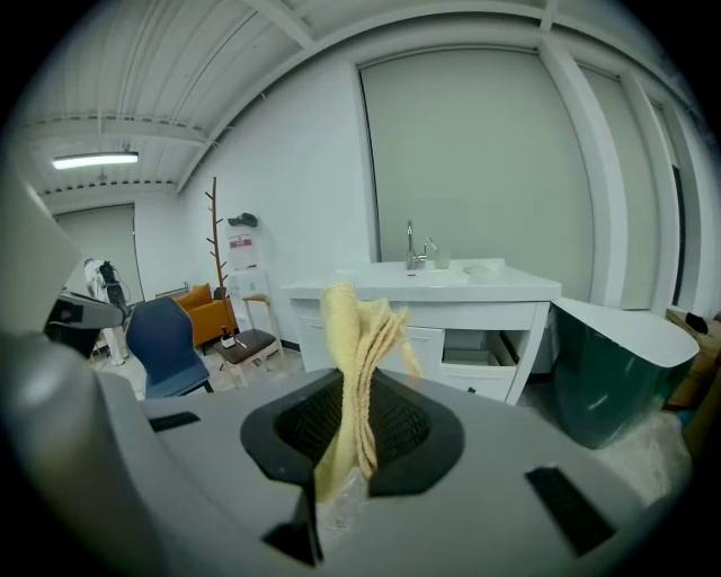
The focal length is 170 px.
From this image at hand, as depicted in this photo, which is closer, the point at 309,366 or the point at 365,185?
the point at 309,366

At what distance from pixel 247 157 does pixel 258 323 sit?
174.5 cm

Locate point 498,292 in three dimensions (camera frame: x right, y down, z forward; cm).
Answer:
(39.8, 1.9, 41.7)

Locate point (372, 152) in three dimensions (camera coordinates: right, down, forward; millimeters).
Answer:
(74, -951, 1028)

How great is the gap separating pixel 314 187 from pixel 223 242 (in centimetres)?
110.7

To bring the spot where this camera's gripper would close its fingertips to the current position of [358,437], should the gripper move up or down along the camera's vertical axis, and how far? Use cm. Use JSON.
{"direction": "down", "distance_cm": 4.8}

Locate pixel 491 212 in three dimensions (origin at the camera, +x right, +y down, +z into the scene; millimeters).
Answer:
(783, -445, 832)

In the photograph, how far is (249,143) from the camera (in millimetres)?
1286

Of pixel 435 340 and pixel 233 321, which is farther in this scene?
pixel 233 321

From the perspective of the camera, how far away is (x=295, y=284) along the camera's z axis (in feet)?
2.378

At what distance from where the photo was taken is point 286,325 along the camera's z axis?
61.30 inches

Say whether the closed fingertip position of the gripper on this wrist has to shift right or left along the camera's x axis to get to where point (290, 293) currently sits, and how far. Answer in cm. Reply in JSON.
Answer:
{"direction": "left", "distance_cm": 29.4}

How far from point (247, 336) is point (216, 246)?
2.648 feet

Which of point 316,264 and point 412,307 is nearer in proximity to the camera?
point 412,307

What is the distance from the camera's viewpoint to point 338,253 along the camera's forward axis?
1.167 m

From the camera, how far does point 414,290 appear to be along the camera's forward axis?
504mm

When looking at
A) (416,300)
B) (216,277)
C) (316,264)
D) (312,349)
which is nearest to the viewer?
(416,300)

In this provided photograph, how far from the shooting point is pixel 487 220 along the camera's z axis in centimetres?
85.4

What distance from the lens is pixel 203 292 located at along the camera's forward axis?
1537mm

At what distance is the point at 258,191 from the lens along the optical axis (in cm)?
134.6

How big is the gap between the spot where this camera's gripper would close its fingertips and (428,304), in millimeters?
467

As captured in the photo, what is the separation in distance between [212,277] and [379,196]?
2568 mm

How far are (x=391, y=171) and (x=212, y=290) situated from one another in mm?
2828

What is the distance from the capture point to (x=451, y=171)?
0.868 metres

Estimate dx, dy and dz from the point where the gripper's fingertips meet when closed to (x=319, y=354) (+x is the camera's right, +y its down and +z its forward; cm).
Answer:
(-19.5, 27.2, 65.5)

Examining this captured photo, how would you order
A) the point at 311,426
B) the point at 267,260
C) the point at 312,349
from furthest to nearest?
1. the point at 267,260
2. the point at 312,349
3. the point at 311,426

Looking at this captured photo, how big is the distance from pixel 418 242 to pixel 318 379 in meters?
1.100
